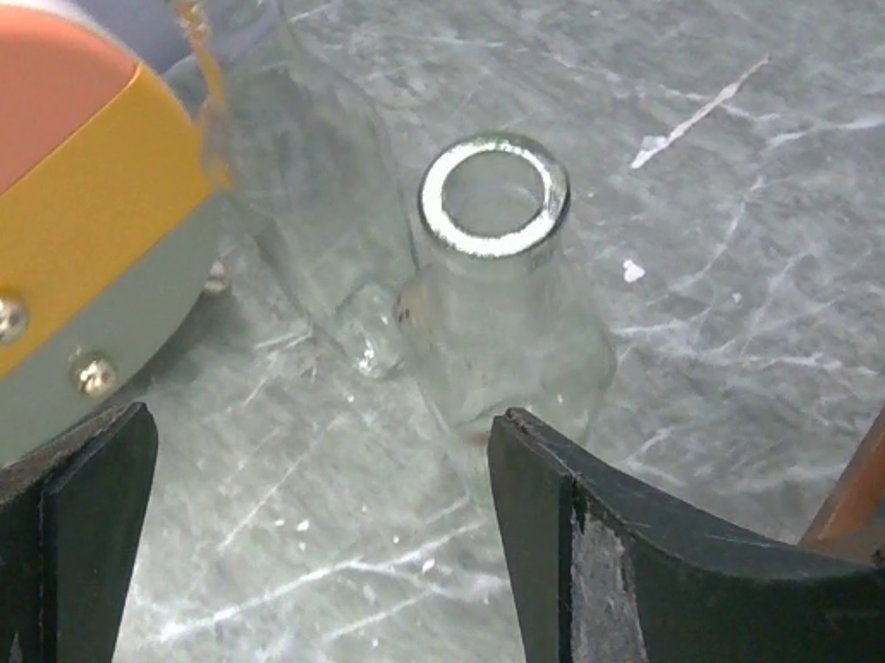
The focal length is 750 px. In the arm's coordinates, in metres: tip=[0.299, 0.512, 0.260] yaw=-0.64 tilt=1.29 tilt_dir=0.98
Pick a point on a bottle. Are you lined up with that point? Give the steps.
Bottle: pixel (298, 152)
Spot straight below the gripper: (435, 566)
Offset right in the picture ≈ -0.019 m
Offset up in the picture ≈ 0.103 m
Picture right, in the arm's axes = (cos(yaw), sin(yaw)) = (cos(-0.64), sin(-0.64)) = (0.802, -0.597)
Picture up, in the arm's axes = (-sin(yaw), cos(yaw)) = (0.597, 0.802)
Move = offset right · picture right + offset up · picture up = -0.019 · (0.802, -0.597) + 0.103 · (0.597, 0.802) = (0.046, 0.094) m
Target = tip + move = (0.299, 0.512) + (0.046, 0.094) = (0.345, 0.606) m
Length of the move = √(0.046² + 0.094²) = 0.105 m
Lined up (within 0.02 m)? 0.105 ≥ 0.02, so no
